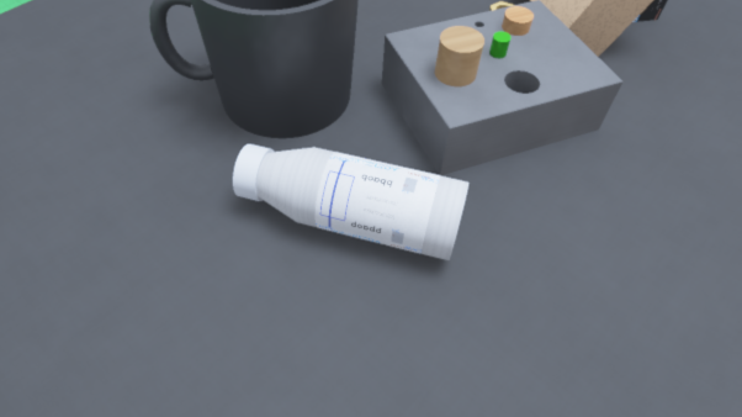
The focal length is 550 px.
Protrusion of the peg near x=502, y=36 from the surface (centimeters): 1.2
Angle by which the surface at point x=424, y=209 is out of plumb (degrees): 57
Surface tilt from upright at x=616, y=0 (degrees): 0
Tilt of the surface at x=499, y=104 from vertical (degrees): 90
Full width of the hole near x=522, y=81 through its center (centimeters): 2.1
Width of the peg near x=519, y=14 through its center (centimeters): 1.8
